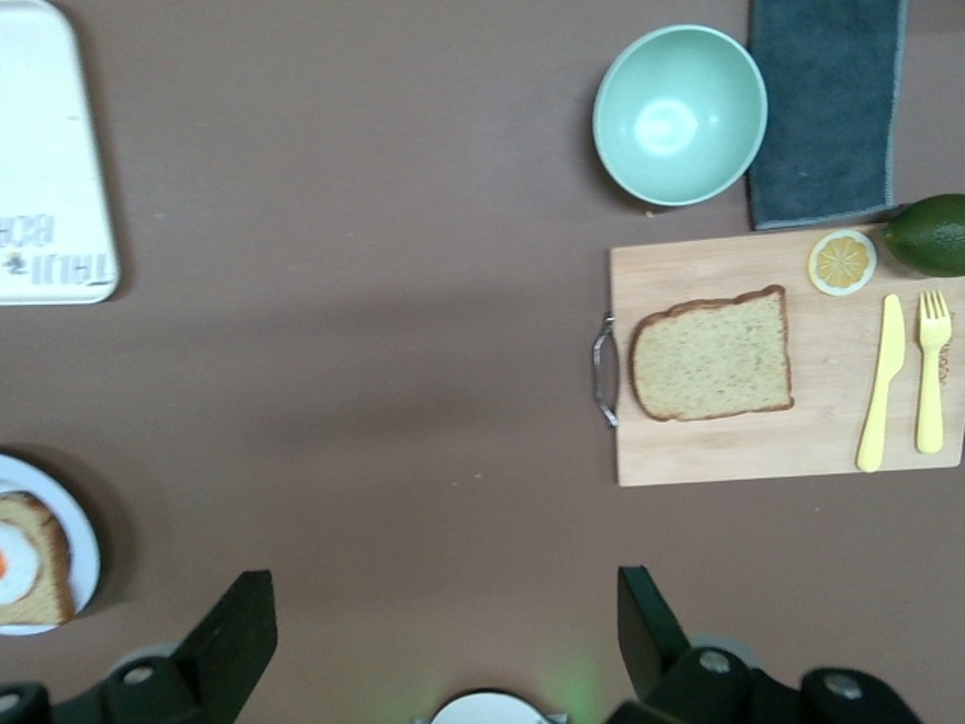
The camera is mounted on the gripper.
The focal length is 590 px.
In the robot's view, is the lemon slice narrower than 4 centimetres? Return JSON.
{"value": false}

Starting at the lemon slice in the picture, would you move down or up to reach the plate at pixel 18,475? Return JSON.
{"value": "down"}

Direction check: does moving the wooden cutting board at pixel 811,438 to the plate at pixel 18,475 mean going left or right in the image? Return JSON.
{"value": "left"}

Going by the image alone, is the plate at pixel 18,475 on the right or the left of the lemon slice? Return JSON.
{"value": "left"}

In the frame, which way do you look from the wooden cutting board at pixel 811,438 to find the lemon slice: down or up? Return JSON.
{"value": "up"}

